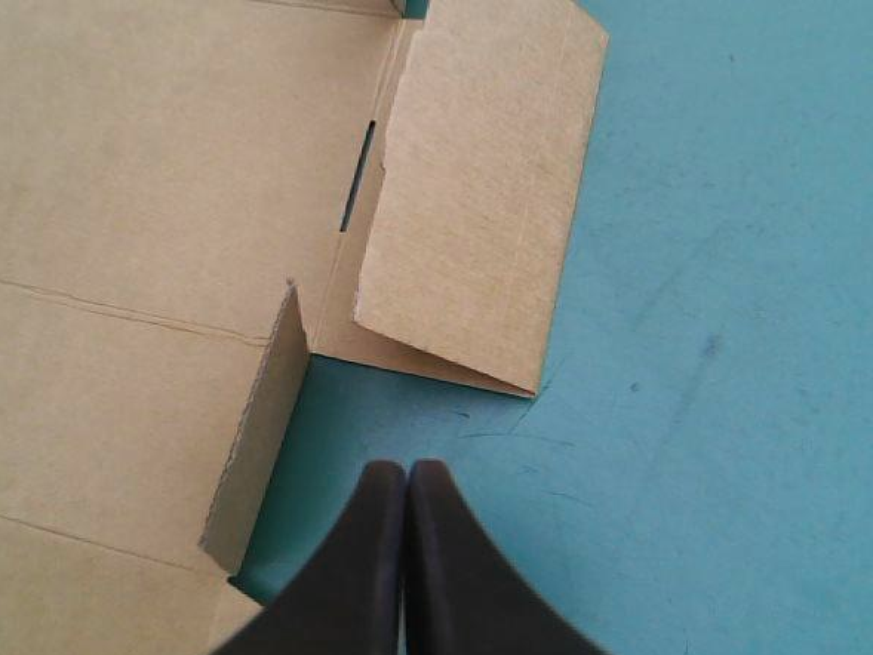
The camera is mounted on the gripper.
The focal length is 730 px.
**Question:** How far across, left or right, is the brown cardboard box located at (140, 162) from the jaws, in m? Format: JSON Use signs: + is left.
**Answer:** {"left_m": 0.132}

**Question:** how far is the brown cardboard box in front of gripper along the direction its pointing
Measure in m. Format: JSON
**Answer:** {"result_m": 0.273}

